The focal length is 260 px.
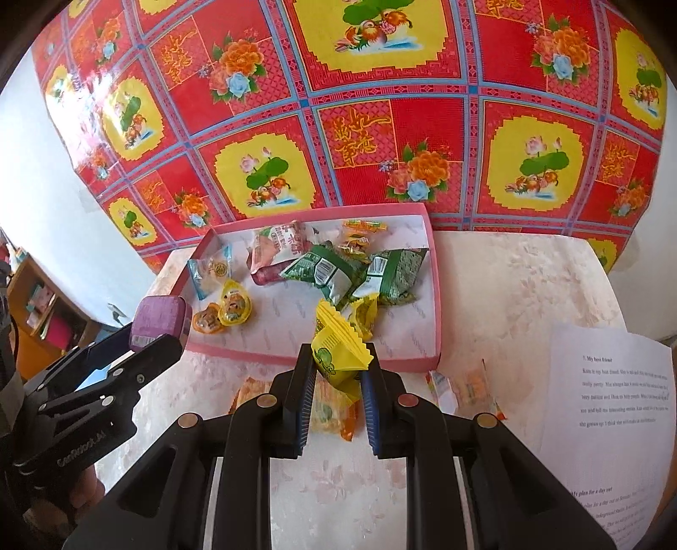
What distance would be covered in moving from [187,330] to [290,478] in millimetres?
129

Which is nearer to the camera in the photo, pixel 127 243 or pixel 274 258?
pixel 274 258

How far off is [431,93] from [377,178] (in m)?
0.104

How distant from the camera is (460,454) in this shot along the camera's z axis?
0.061 meters

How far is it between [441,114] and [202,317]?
299mm

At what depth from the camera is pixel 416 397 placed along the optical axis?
8.0cm

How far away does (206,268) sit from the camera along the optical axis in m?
0.274

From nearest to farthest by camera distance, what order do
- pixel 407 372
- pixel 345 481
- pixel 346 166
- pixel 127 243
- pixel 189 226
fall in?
1. pixel 345 481
2. pixel 407 372
3. pixel 346 166
4. pixel 189 226
5. pixel 127 243

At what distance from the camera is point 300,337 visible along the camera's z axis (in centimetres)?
22.3

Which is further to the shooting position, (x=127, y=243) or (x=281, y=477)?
(x=127, y=243)

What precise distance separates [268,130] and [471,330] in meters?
0.259

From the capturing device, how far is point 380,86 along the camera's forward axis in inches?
6.65

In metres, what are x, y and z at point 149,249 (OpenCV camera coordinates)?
(-0.360, -0.065, 0.396)

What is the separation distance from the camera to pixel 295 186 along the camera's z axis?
267 mm

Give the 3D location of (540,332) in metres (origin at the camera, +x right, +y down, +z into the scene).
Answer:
(0.169, 0.041, 0.167)

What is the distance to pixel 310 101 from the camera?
0.619 feet

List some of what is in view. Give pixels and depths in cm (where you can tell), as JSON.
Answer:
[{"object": "yellow candy packet", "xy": [338, 348], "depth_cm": 9.6}, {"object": "printed sheet", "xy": [609, 402]}]

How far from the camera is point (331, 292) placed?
0.734ft
